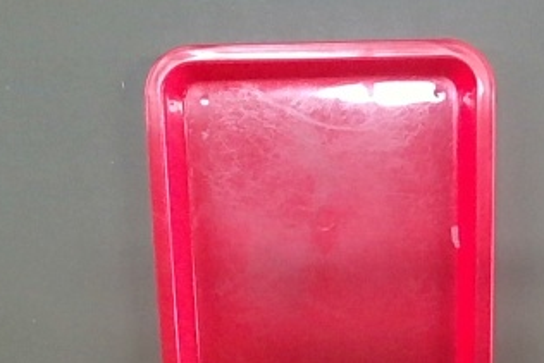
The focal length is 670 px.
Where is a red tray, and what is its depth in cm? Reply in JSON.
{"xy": [321, 169], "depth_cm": 53.9}
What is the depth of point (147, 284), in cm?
55.6
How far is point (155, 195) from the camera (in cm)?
51.5
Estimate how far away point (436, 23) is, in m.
0.52
